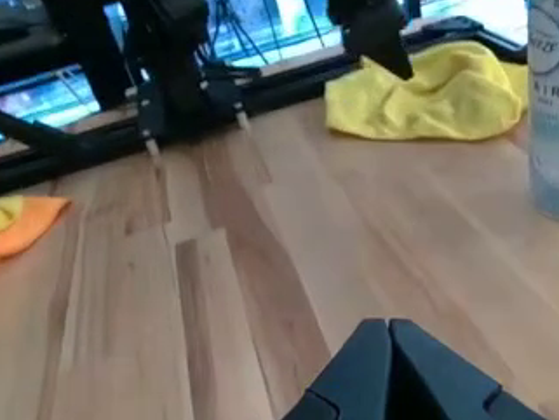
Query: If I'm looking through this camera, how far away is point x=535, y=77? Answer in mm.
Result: Around 352 millimeters.
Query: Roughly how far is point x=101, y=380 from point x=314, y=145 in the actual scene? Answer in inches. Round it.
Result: Around 13 inches.
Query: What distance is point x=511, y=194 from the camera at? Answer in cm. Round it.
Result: Around 43 centimeters.
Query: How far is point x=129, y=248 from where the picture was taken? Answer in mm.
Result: Around 510 millimeters.
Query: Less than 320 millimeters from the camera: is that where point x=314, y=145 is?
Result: No.
